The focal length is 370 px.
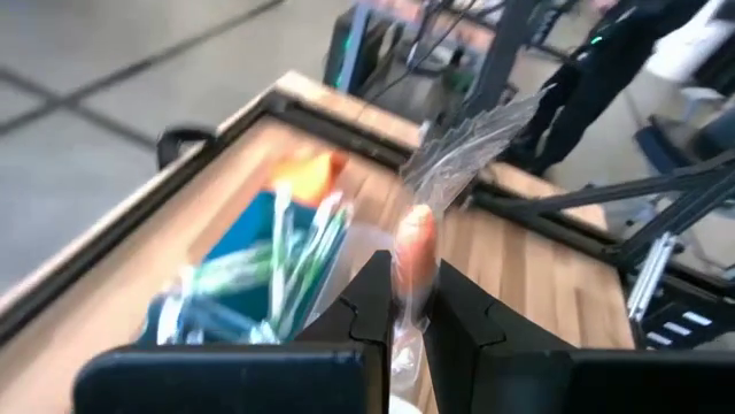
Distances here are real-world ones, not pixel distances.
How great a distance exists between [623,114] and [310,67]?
10.127 feet

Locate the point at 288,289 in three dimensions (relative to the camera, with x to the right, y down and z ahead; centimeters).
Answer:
(-9.2, 9.0, 42.2)

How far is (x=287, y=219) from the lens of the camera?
0.475 m

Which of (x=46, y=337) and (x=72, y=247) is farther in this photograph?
(x=72, y=247)

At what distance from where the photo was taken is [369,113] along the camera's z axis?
2.665 ft

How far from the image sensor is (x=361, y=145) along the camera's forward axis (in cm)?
71.2

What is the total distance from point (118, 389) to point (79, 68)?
2609 mm

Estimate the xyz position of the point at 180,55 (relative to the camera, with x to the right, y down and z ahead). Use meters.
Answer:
(-1.197, -0.976, 2.338)

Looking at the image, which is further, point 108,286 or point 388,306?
point 108,286

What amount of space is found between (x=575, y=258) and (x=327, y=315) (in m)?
0.721

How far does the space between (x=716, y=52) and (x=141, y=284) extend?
17.796 feet

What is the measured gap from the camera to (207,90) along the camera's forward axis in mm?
2166

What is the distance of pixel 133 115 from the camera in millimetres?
1851

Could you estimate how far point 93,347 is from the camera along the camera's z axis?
37.3cm

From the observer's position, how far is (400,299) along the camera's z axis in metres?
0.088

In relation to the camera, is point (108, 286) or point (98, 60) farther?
point (98, 60)

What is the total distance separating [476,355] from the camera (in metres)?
0.061

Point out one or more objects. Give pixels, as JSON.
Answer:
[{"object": "orange-handled toothbrush", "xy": [416, 240]}]
